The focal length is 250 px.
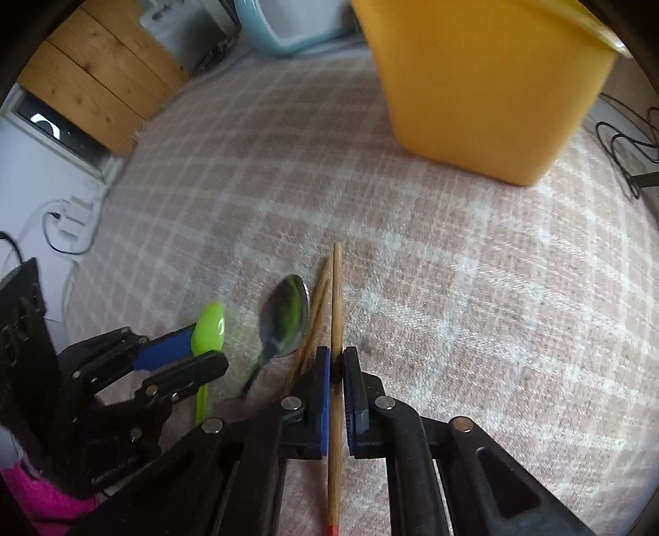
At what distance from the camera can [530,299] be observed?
4.60 inches

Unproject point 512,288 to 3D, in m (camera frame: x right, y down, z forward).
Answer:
(0.107, 0.001, 0.122)

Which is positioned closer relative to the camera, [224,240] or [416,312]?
[416,312]

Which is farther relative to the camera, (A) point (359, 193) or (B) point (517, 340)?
(A) point (359, 193)

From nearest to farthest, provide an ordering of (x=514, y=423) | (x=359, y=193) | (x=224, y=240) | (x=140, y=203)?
(x=514, y=423) < (x=359, y=193) < (x=224, y=240) < (x=140, y=203)

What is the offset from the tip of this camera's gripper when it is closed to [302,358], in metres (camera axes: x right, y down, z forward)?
(-0.018, 0.006, 0.016)

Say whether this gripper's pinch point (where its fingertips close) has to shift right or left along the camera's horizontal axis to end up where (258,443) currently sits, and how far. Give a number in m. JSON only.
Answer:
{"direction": "left", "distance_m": 0.019}

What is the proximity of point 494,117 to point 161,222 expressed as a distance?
0.29m

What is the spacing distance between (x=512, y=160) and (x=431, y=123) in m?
0.06

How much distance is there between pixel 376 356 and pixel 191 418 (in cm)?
15.2

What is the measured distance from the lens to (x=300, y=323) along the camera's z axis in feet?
0.49

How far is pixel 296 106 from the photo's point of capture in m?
0.20

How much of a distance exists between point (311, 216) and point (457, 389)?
14.2cm

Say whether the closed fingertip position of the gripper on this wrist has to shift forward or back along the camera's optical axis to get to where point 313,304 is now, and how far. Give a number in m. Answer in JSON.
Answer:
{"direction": "forward", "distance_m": 0.022}

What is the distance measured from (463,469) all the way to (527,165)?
0.16 m

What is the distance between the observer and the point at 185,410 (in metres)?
0.16

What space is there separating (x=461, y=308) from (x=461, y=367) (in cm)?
3.3

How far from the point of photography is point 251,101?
0.23 meters

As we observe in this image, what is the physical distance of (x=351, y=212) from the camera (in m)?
0.16

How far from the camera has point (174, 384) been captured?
0.09m

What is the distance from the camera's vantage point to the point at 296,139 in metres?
0.19

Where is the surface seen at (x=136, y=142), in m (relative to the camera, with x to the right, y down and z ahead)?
(-0.377, -0.278, 0.321)

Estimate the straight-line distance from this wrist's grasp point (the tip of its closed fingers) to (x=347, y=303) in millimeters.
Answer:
34

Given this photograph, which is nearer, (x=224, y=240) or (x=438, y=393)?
(x=438, y=393)

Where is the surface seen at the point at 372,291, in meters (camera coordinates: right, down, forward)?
(0.024, 0.003, 0.146)

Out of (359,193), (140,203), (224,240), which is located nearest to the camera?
(359,193)

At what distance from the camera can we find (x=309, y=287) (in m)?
0.16
